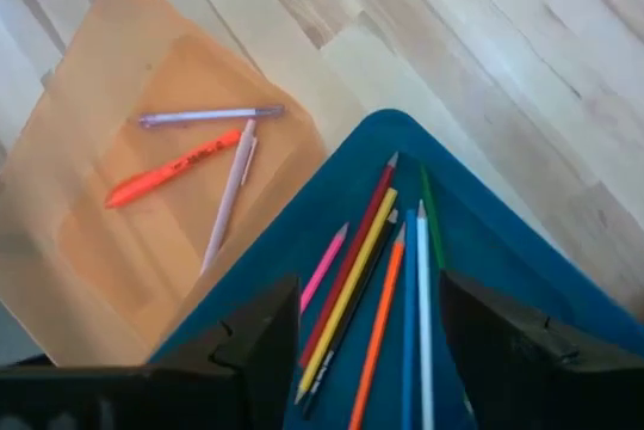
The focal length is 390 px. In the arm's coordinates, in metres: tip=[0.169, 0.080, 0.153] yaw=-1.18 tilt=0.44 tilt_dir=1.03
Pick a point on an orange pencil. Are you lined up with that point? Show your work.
Orange pencil: at (391, 278)
Spot straight below the gripper: (411, 242)
Error right in the picture ~ -0.013 m
Error up in the picture ~ -0.025 m
Picture right, in the arm's axes = (cos(yaw), sin(yaw)) = (cos(-1.18), sin(-1.18)) = (0.381, -0.925)
Picture up, in the arm's axes = (-sin(yaw), cos(yaw)) = (0.925, 0.381)
Move = error right * picture right + error up * picture up = -0.013 * (0.381, -0.925) + (-0.025) * (0.925, 0.381) = (-0.028, 0.002) m
New position = tip + move = (0.169, 0.080) + (-0.028, 0.002) = (0.141, 0.082) m
Length of the move = sqrt((-0.028)**2 + 0.002**2) = 0.028 m
Lined up (within 0.02 m)? 0.028 >= 0.02, so no
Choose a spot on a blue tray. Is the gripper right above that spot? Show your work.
Blue tray: at (496, 251)
Spot straight below the gripper: (411, 242)
Error right in the picture ~ 0.055 m
Error up in the picture ~ -0.005 m
Picture right, in the arm's axes = (cos(yaw), sin(yaw)) = (cos(-1.18), sin(-1.18)) = (0.381, -0.925)
Picture up, in the arm's axes = (-sin(yaw), cos(yaw)) = (0.925, 0.381)
Move = error right * picture right + error up * picture up = 0.055 * (0.381, -0.925) + (-0.005) * (0.925, 0.381) = (0.016, -0.053) m
New position = tip + move = (0.169, 0.080) + (0.016, -0.053) = (0.185, 0.027) m
Length of the move = sqrt(0.016**2 + (-0.053)**2) = 0.055 m
Lined up (within 0.02 m)? 0.055 >= 0.02, so no
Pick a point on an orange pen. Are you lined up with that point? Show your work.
Orange pen: at (142, 183)
Spot straight below the gripper: (411, 242)
Error right in the picture ~ -0.223 m
Error up in the picture ~ 0.045 m
Picture right, in the arm's axes = (cos(yaw), sin(yaw)) = (cos(-1.18), sin(-1.18)) = (0.381, -0.925)
Picture up, in the arm's axes = (-sin(yaw), cos(yaw)) = (0.925, 0.381)
Move = error right * picture right + error up * picture up = -0.223 * (0.381, -0.925) + 0.045 * (0.925, 0.381) = (-0.043, 0.223) m
New position = tip + move = (0.169, 0.080) + (-0.043, 0.223) = (0.126, 0.303) m
Length of the move = sqrt((-0.043)**2 + 0.223**2) = 0.227 m
Lined up (within 0.02 m)? 0.227 >= 0.02, so no
